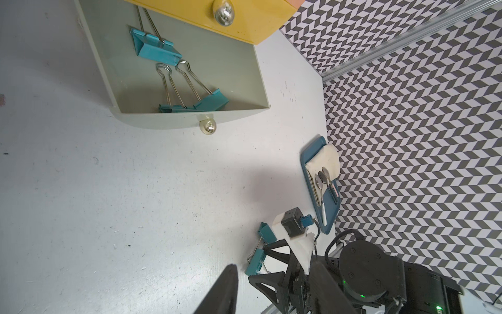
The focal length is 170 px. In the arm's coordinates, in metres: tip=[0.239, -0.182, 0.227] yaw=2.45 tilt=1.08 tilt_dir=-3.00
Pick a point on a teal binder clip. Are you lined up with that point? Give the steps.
Teal binder clip: at (154, 48)
Spot straight below the gripper: (136, 238)
Offset right in the picture ≈ -0.026 m (measured parallel to the ground, though from here the point appears right of the landing spot)
Offset up in the picture ≈ 0.225 m
Picture right, in the arm's axes = (cos(yaw), sin(yaw)) = (cos(2.45), sin(2.45)) = (-0.770, 0.638)
Picture up, in the arm's axes = (-sin(yaw), cos(yaw)) = (-0.638, -0.770)
Move = offset right * picture right + offset up * picture up = -0.026 * (-0.770, 0.638) + 0.225 * (-0.638, -0.770) = (-0.124, -0.190) m
Target = tip + move = (0.239, -0.182) + (-0.124, -0.190) = (0.115, -0.372) m
Distance to move = sqrt((-0.124)^2 + (-0.190)^2) = 0.227 m
Lined up (within 0.02 m)? 0.227 >= 0.02, so no
